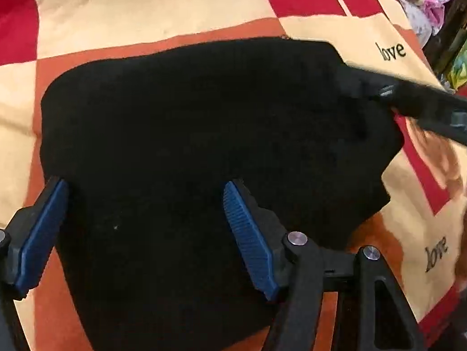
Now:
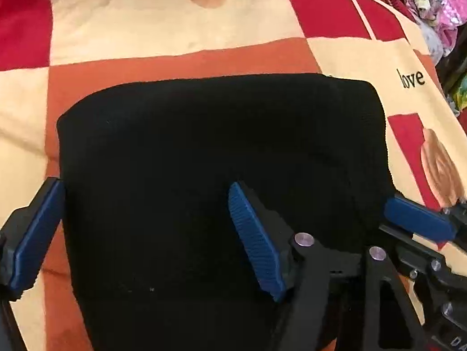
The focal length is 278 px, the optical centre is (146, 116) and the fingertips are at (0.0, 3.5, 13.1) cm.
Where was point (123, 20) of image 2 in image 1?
[103, 14]
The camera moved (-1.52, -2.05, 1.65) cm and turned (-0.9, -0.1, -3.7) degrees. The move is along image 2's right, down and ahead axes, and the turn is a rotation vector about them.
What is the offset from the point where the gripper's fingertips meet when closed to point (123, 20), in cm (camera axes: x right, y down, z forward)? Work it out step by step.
Match in image 1: (103, 14)
Lens distortion: too large to triangulate
Depth by eye ~ 24.8 cm
Right of the camera ~ -2.1 cm
Down from the camera ~ -8.9 cm
From the fingertips = (right, down, depth) - fingertips = (-2.1, -8.9, 24.8) - (0.0, 3.5, 13.1) = (-2.1, -12.4, 11.7) cm
Between the fingers? no
